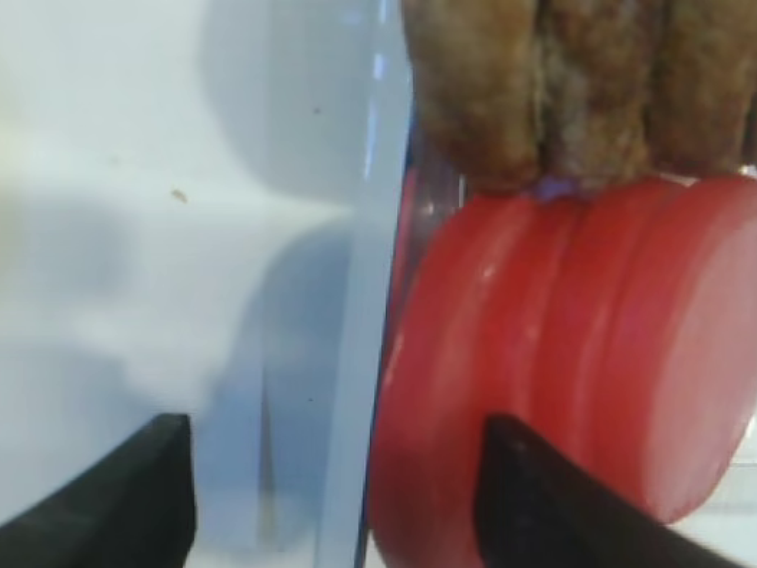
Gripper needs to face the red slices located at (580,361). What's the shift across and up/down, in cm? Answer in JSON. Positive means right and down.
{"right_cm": 4.3, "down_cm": -1.7}
